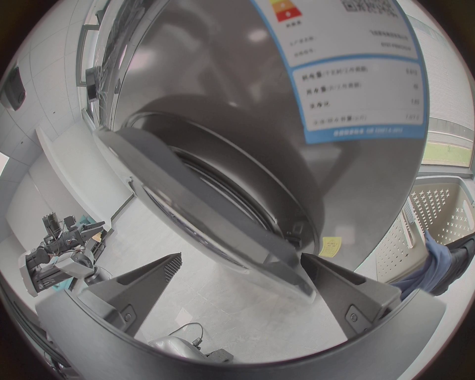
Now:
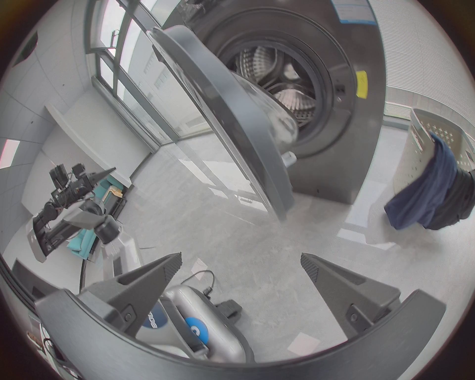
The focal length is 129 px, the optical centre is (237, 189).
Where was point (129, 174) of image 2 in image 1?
[109, 215]
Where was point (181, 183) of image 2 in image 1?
[156, 243]
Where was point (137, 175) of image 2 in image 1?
[118, 217]
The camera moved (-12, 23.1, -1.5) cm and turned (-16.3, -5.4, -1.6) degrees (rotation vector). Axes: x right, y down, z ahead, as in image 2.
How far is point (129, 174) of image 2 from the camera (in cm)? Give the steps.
In image 1: (109, 215)
Lens distortion: too large to triangulate
Estimated depth: about 268.9 cm
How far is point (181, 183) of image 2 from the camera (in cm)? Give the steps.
In image 1: (156, 243)
Lens distortion: too large to triangulate
Estimated depth: about 125.1 cm
